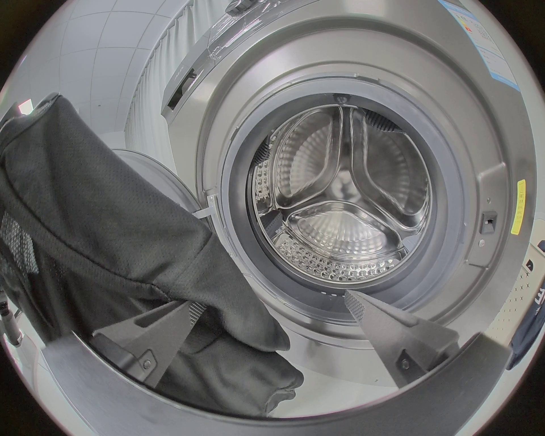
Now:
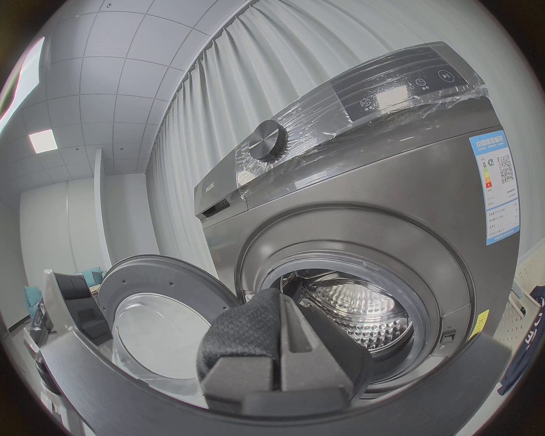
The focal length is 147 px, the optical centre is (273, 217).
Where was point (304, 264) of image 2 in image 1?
[277, 100]
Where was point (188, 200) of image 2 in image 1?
[166, 148]
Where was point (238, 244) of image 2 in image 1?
[200, 119]
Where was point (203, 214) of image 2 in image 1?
[169, 105]
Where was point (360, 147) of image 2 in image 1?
out of view
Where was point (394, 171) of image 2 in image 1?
out of view
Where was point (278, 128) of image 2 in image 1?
out of view
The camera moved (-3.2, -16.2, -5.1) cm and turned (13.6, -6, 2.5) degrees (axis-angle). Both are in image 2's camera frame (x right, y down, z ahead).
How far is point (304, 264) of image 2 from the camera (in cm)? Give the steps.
In image 1: (277, 100)
Lens distortion: too large to triangulate
Estimated depth ≈ 20.8 cm
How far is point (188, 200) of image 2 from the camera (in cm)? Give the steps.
In image 1: (166, 148)
Lens distortion: too large to triangulate
Estimated depth ≈ 151.6 cm
